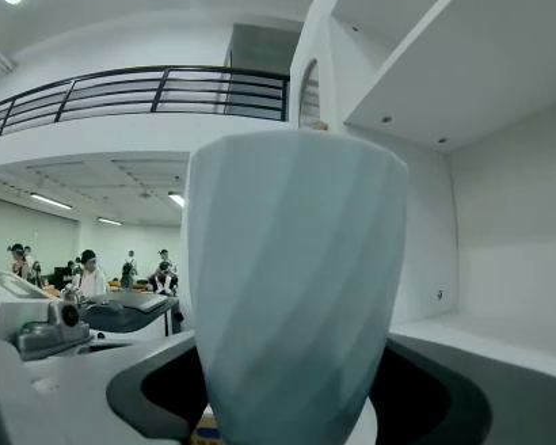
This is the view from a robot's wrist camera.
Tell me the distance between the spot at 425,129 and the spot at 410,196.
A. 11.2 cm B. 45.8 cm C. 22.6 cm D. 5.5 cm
A.
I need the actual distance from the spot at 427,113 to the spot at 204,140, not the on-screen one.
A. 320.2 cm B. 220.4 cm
B.
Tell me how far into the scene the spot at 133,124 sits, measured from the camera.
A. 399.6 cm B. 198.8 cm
B.
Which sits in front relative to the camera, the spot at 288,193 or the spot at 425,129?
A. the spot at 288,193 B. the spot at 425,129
A.
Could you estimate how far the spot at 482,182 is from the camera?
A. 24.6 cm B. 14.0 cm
A.
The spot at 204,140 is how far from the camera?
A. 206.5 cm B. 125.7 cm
A.
